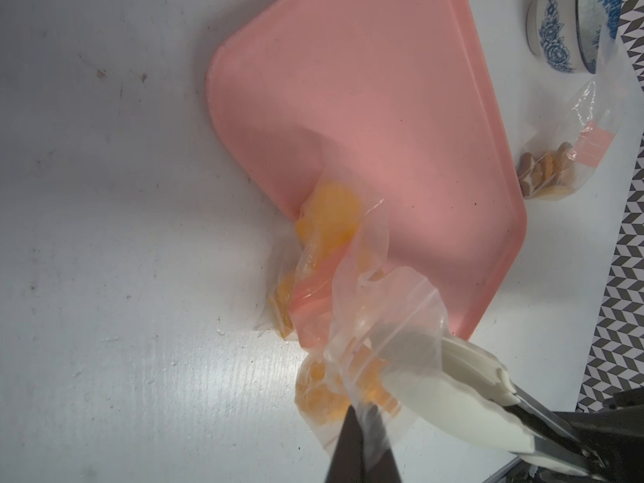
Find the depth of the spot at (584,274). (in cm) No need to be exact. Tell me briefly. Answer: Somewhere near 48 cm.
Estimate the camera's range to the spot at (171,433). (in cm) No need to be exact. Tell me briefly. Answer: It's about 16 cm away.
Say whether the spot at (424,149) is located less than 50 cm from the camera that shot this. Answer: Yes
